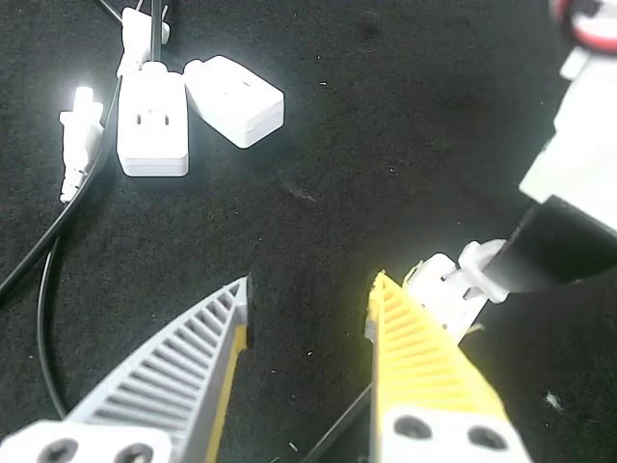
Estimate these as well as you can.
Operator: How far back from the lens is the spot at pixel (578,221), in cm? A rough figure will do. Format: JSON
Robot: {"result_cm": 10}
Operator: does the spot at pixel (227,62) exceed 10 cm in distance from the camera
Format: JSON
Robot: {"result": true}
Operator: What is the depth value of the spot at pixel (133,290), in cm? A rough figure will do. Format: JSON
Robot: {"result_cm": 19}
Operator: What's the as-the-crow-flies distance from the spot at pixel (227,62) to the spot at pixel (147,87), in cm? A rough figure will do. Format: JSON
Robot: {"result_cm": 4}
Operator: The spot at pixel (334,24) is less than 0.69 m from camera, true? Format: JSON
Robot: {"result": true}
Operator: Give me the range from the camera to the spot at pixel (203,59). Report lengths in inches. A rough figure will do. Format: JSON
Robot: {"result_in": 10}
